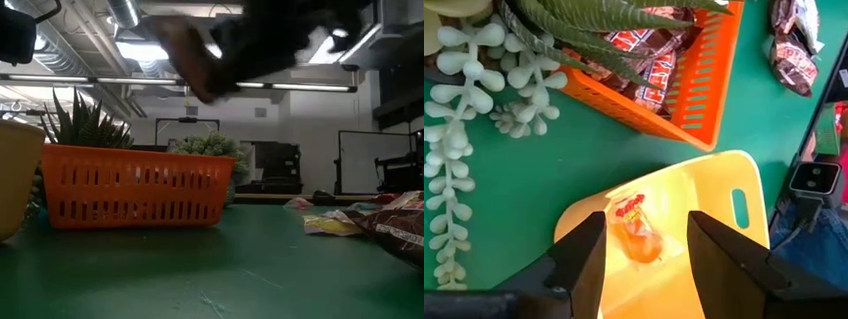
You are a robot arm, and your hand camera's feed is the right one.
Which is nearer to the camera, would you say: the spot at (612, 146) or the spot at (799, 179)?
spot at (612, 146)
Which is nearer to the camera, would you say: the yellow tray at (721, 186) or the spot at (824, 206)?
yellow tray at (721, 186)
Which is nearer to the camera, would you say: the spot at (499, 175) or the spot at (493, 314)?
spot at (493, 314)
